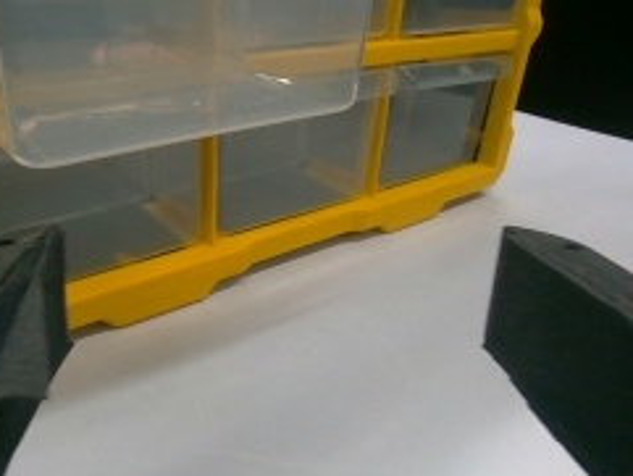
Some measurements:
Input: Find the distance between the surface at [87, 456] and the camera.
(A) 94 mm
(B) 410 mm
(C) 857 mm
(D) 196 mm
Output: D
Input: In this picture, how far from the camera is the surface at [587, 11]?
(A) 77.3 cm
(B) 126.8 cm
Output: B
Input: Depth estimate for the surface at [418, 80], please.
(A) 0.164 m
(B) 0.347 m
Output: B
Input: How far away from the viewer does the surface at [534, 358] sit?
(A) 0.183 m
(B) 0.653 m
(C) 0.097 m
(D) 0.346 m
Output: C
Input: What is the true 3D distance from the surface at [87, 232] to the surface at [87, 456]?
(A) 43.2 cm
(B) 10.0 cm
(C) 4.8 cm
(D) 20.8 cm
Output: B
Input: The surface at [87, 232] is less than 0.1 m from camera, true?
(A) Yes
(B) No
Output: B
